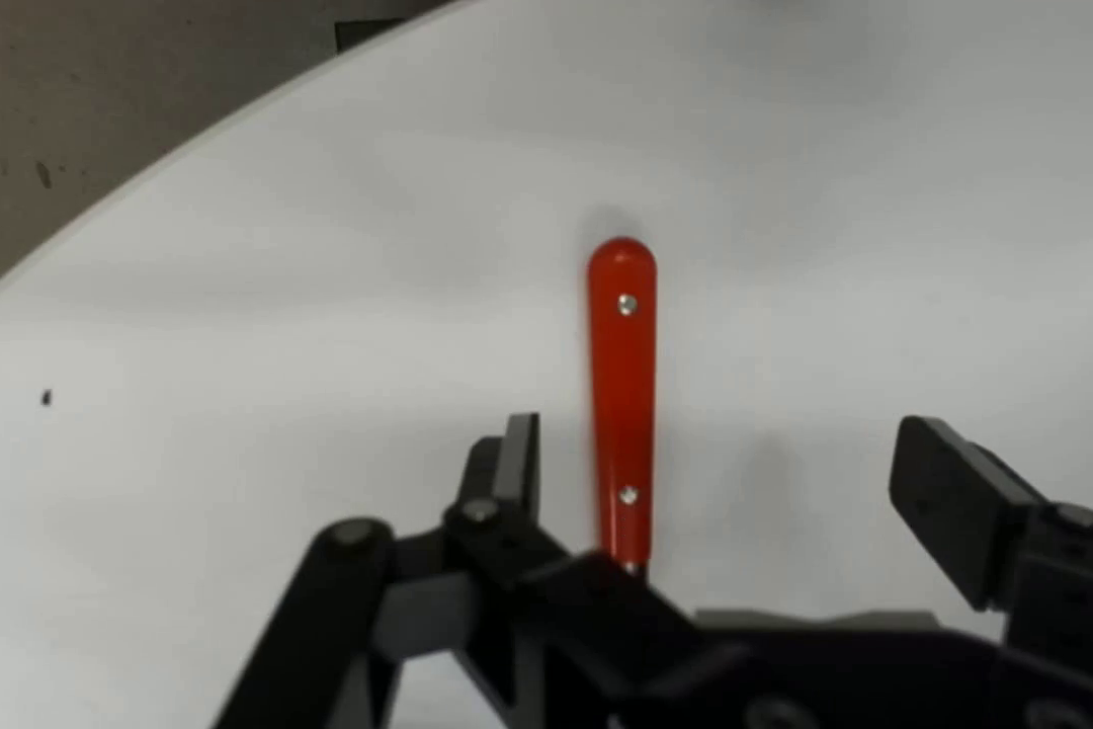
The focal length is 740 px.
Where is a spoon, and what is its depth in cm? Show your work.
Position in the image: (624, 394)
Edges: (591, 408), (655, 408)
Size in pixels = 655 - 591 = 64 px
Real size: about 1.6 cm
Depth = focal length * real size / size in pixels = 740 * 1.6 / 64 = 18.5 cm
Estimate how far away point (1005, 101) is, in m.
0.192
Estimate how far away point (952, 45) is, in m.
0.187
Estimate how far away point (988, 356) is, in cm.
20.6
